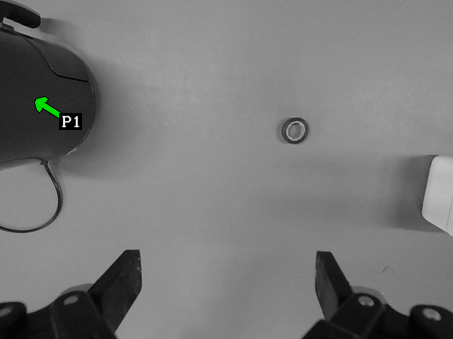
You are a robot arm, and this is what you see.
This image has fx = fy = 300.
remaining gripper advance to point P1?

Point P1: 275 mm.

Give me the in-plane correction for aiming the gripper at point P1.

Shift 294 mm to the left and 121 mm up.

